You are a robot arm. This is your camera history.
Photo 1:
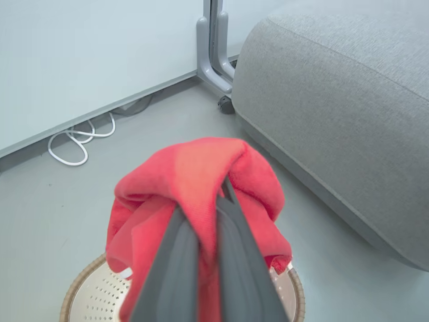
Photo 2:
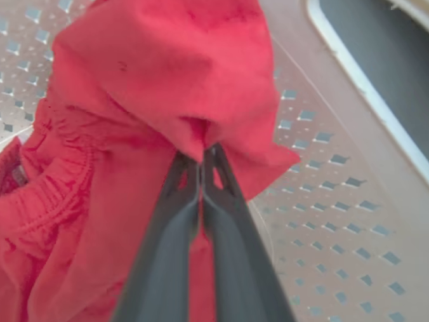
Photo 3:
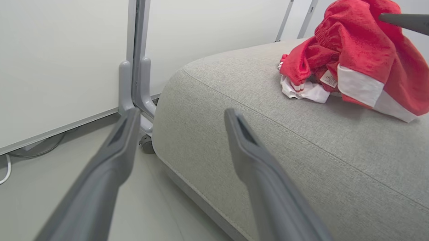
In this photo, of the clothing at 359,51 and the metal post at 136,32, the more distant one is the metal post.
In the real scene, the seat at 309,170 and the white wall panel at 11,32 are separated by 58.6 cm, point to point.
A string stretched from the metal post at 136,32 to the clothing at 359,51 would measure 56.4 cm.
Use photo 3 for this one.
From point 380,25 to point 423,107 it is 14.2 cm.
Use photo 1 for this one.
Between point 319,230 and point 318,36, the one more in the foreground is point 318,36.
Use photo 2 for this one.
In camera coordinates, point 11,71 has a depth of 13.4 cm.
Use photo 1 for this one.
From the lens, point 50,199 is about 51.9 cm away.
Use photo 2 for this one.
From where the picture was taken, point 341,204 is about 14.5 cm away.
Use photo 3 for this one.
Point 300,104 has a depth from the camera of 37.4 cm.
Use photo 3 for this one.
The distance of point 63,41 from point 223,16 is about 64.4 cm.
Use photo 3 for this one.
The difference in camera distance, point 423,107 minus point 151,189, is -23.7 cm.
